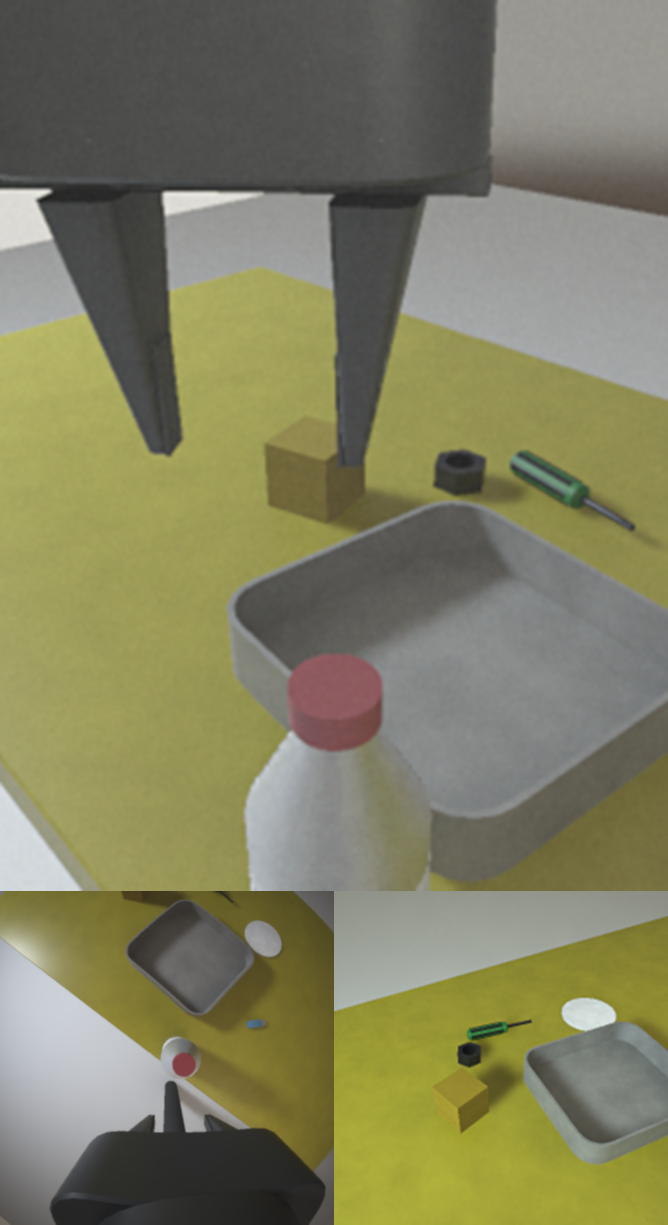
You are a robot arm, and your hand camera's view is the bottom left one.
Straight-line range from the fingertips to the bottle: 10.3 centimeters.
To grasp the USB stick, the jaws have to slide right.
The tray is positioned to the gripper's right.
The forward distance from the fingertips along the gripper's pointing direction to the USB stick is 26.7 centimeters.
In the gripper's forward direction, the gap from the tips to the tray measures 27.0 centimeters.
